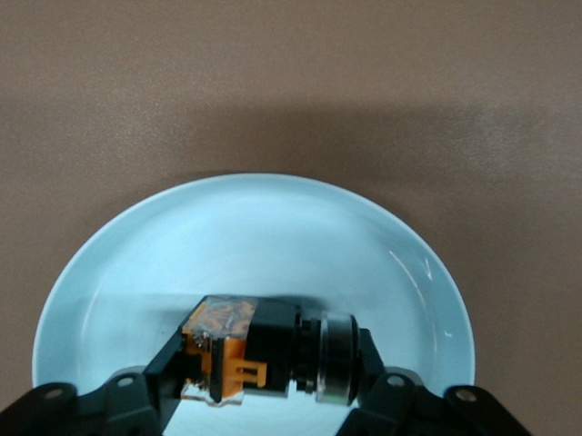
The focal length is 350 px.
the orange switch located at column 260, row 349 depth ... 4.9 in
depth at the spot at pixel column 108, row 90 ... 5.4 in
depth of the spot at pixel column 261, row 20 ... 5.3 in
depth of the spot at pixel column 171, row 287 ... 6.0 in
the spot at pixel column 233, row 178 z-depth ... 5.1 in
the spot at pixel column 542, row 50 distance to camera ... 5.6 in
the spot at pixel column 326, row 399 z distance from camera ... 5.1 in
